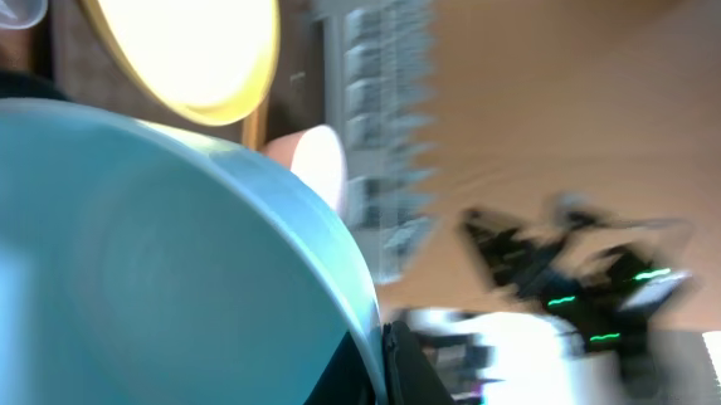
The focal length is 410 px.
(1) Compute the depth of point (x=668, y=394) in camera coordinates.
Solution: 414 millimeters, roughly.
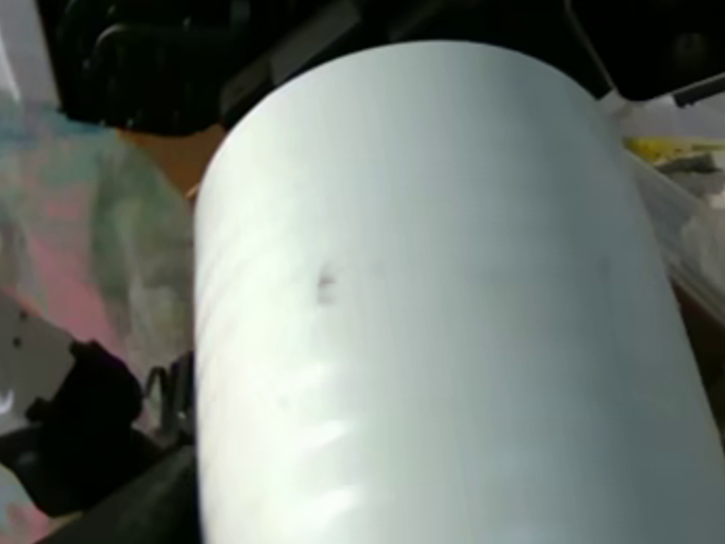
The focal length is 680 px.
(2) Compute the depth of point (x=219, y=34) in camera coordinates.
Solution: 221 millimeters, roughly.
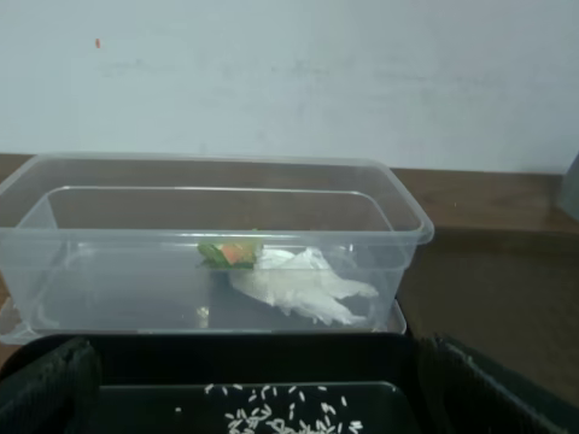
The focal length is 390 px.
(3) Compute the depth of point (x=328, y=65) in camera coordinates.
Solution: 547 millimeters, roughly.
